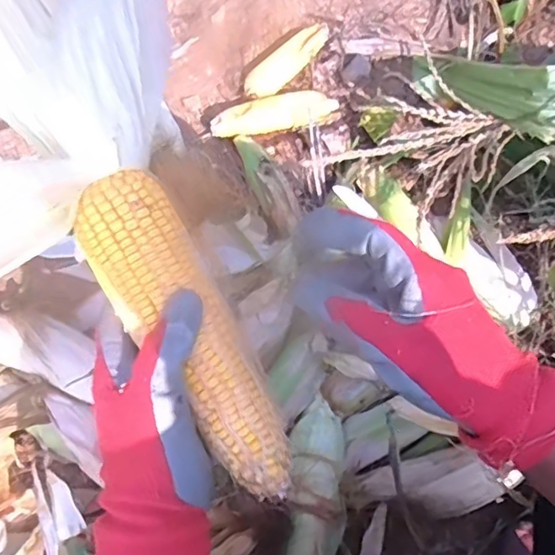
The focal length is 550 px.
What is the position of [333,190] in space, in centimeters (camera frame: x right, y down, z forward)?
(8.7, -13.5, 85.8)

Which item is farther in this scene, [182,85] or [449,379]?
[182,85]

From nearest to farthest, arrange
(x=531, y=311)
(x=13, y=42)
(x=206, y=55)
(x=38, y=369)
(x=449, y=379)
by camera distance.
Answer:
(x=449, y=379), (x=13, y=42), (x=38, y=369), (x=531, y=311), (x=206, y=55)

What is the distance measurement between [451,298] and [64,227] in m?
0.222

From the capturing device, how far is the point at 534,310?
761 mm

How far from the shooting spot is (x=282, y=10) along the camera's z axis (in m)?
1.075

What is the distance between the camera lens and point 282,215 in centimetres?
84.0

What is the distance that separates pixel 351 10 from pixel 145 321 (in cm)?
100.1

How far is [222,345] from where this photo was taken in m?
0.315

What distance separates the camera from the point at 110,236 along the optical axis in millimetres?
310

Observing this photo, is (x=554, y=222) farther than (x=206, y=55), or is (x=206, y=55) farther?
(x=206, y=55)

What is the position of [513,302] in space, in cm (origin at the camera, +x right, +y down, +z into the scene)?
(33.0, 3.5, 77.3)

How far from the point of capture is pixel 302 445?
65.4 cm

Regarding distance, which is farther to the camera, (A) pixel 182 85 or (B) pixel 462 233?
(A) pixel 182 85

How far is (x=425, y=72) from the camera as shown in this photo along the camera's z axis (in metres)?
0.776

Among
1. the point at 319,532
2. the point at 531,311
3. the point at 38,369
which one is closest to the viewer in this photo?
the point at 319,532

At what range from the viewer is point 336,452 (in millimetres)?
640

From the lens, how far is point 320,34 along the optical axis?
3.294 ft

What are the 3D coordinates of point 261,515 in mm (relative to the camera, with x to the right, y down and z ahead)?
(-18, 258, 596)

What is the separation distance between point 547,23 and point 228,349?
1.190m

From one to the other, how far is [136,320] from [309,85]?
2.602ft

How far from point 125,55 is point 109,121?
5.0 centimetres

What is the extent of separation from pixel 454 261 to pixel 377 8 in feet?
1.957
